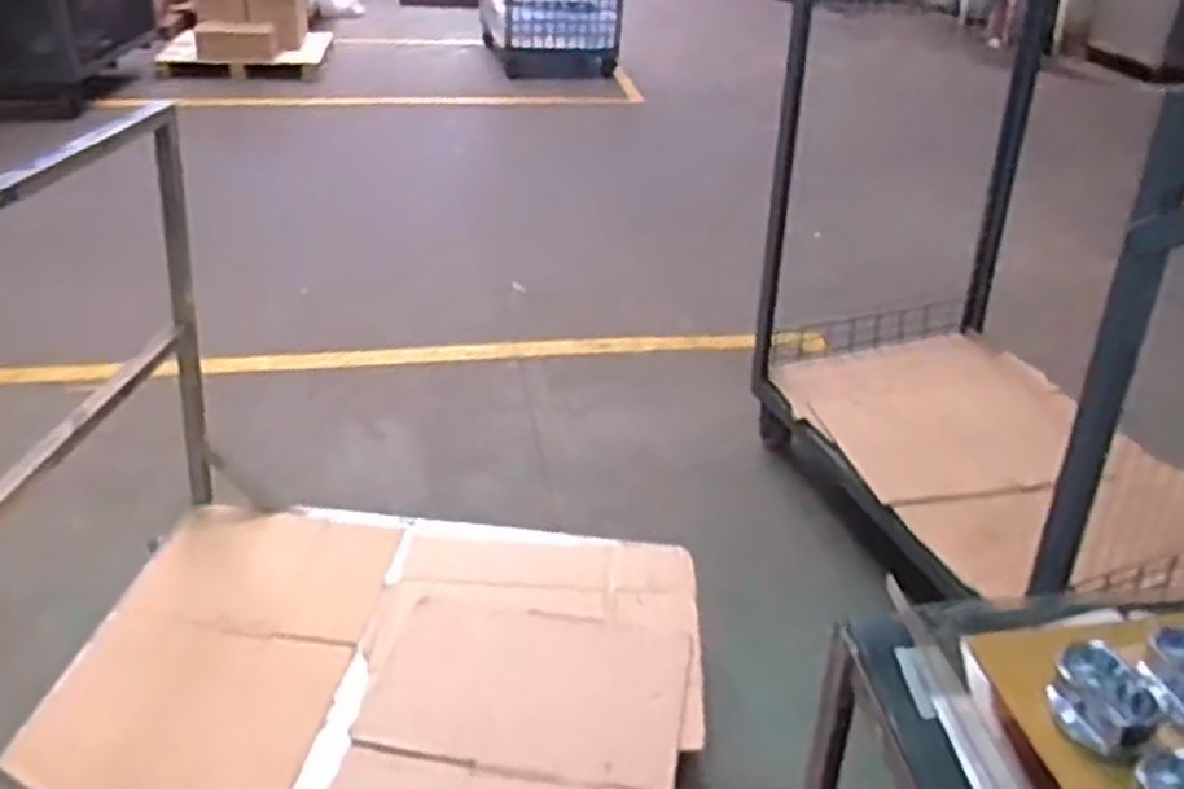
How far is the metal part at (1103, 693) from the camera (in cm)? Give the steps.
Edge pixels: (1055, 663), (1151, 737)
Actual size ≈ 9.1 cm
Apparent size = √((1151 − 1055)² + (737 − 663)²) = 121 px
Focal length ≈ 980 px
Depth = focal length × actual size ÷ apparent size = 980 × 9.1 ÷ 121 = 73.7 cm
